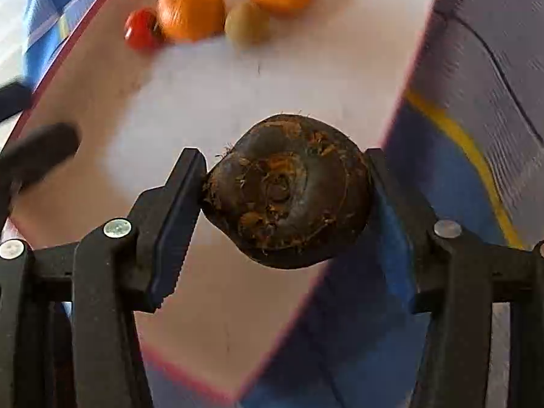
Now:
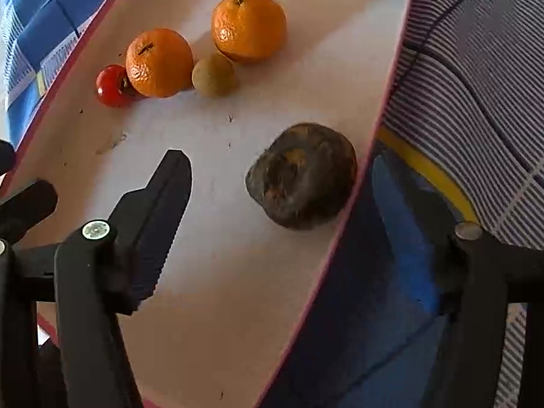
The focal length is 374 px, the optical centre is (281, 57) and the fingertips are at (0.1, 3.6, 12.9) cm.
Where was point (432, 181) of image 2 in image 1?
[455, 139]
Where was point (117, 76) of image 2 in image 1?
[147, 19]
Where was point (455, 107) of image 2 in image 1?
[479, 74]
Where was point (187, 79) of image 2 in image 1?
[219, 25]
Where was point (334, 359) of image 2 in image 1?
[349, 314]
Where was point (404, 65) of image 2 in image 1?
[434, 29]
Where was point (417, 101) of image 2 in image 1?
[445, 63]
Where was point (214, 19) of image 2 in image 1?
out of view
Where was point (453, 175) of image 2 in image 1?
[475, 138]
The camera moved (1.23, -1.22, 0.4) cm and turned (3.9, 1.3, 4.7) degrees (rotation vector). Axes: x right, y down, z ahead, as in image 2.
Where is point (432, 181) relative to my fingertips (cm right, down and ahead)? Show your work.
Match in image 1: (455, 139)
Lens distortion: too large to triangulate
Depth by eye ≈ 14.3 cm
Right of the camera ≈ 6.4 cm
Down from the camera ≈ 5.2 cm
Offset = (right, down, depth) - fingertips = (6.4, 5.2, 14.3) - (0.1, 3.6, 12.9) = (6.3, 1.6, 1.4) cm
If I closed now, would that point be between the fingertips? no
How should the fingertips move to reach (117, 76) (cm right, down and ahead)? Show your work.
Match in image 1: (147, 19)
Lens distortion: too large to triangulate
Depth by eye ≈ 20.1 cm
Right of the camera ≈ -9.5 cm
Down from the camera ≈ 1.1 cm
Offset = (right, down, depth) - fingertips = (-9.5, 1.1, 20.1) - (0.1, 3.6, 12.9) = (-9.6, -2.5, 7.2) cm
If I closed now, would that point be between the fingertips? no
